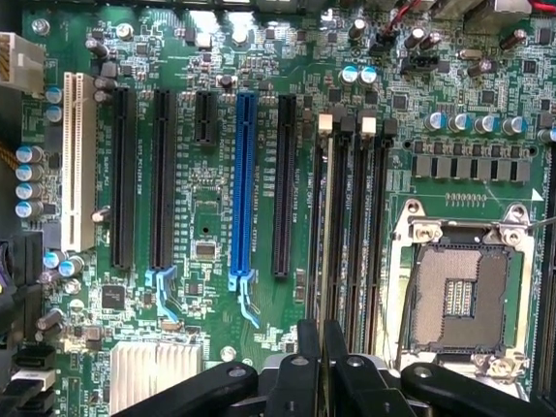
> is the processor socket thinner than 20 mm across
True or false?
false
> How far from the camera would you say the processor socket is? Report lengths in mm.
Estimated at 201 mm.
